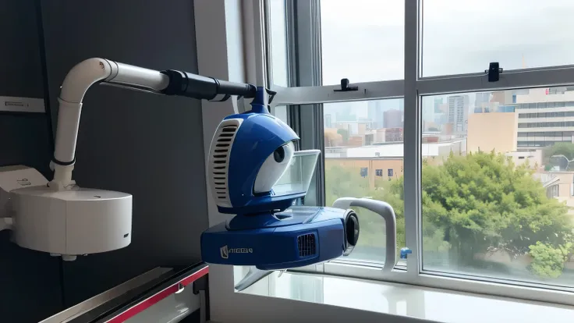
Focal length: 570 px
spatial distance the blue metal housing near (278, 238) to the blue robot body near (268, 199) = 0.13 metres
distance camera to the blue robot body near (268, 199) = 1.64 metres
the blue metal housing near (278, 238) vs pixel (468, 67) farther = pixel (468, 67)
